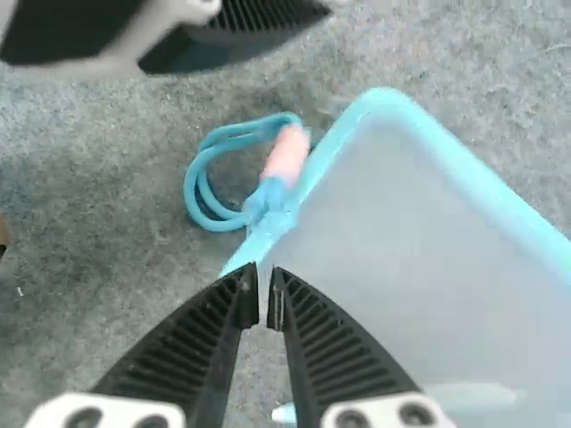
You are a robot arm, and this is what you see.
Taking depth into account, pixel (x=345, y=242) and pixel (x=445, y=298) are 0.07 m apart.
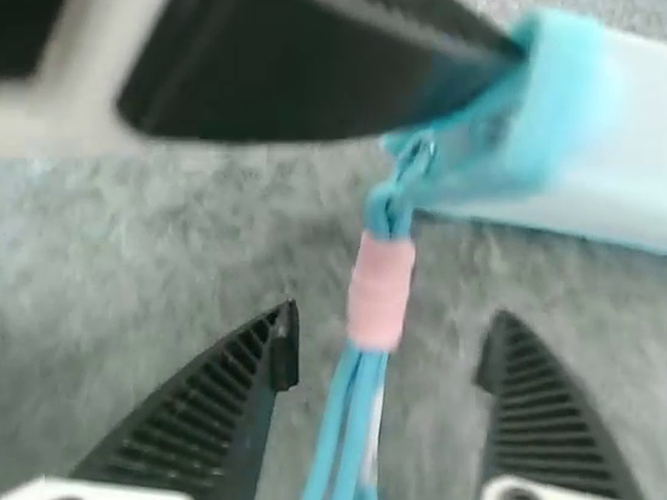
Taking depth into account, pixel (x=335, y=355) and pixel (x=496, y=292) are 0.06 m apart.
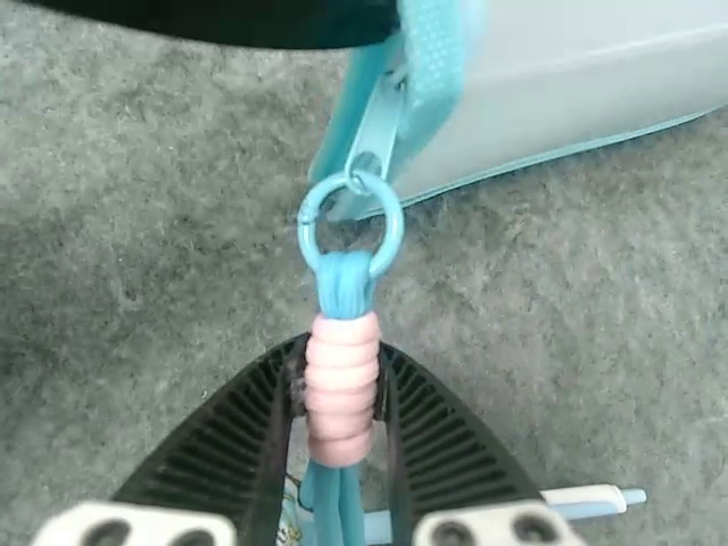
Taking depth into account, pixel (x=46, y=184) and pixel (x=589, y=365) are 0.23 m apart.
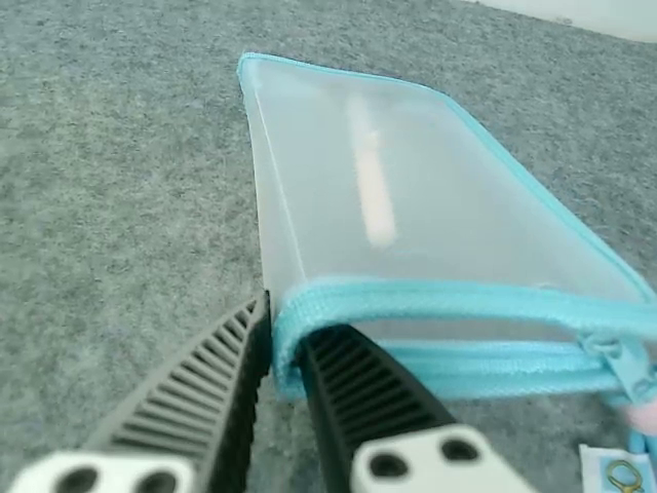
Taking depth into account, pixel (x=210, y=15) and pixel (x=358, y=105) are 0.12 m apart.
